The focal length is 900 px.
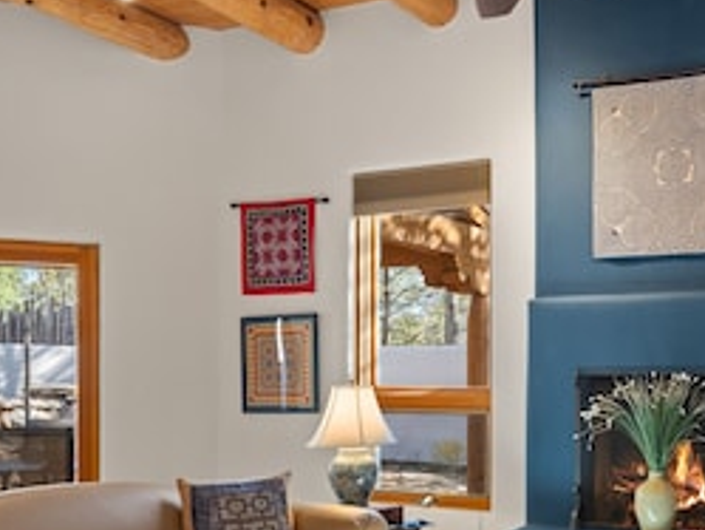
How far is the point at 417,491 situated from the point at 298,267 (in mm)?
1544

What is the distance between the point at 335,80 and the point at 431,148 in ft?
2.65

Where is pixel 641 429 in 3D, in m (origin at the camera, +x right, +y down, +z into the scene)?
(1.27, 0.72, 3.77)

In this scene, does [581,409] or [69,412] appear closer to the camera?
[581,409]

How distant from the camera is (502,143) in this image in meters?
4.94

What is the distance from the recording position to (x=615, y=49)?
4.53m

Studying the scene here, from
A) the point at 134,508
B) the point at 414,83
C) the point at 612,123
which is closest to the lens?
the point at 134,508

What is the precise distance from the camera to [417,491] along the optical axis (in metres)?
5.12

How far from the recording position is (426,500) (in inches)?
199

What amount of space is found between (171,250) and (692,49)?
133 inches

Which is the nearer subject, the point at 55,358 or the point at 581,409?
the point at 581,409

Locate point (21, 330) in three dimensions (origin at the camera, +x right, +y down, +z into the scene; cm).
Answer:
(-186, 42, 581)

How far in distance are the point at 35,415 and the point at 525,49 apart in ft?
11.7

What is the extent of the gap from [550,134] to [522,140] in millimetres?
203

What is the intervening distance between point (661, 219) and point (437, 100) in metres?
1.54

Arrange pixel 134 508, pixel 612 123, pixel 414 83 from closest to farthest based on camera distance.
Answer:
pixel 134 508
pixel 612 123
pixel 414 83

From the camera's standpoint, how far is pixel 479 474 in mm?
4928

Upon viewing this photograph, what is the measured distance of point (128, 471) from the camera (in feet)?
19.0

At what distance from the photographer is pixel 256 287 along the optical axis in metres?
5.86

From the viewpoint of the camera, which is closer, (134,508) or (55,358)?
(134,508)

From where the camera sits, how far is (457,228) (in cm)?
516

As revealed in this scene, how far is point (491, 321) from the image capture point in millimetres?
4911

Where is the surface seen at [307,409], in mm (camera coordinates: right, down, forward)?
(-252, 884, 5574)
